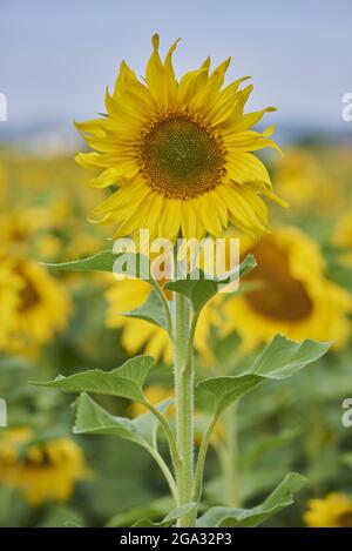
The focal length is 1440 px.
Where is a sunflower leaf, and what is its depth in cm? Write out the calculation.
Position in the image: (263, 370)
Opposite edges: (210, 396), (330, 343)
Size in the image = sqrt((330 - 210)^2 + (396 - 343)^2) = 131 px
True size: about 13.2 cm
Distance from the camera = focal length * true size / size in the image = 1440 * 13.2 / 131 = 145.1 cm
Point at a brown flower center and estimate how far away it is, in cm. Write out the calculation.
Position in the image: (181, 156)
Opposite edges: (148, 128), (215, 186)
Size in the image = sqrt((215 - 148)^2 + (186 - 128)^2) = 89 px
True size: about 8.6 cm
Distance from the camera = focal length * true size / size in the image = 1440 * 8.6 / 89 = 139.1 cm
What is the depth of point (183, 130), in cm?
141.1
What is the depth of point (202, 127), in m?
1.408
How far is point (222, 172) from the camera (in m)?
1.400
